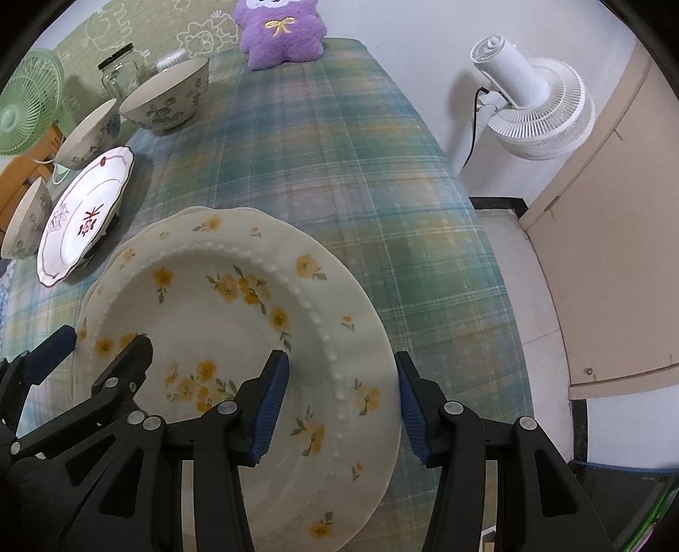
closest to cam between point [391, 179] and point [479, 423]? point [479, 423]
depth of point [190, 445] roughly 60 mm
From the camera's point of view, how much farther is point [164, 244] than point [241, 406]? roughly 52 mm
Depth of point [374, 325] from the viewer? roughly 109 mm
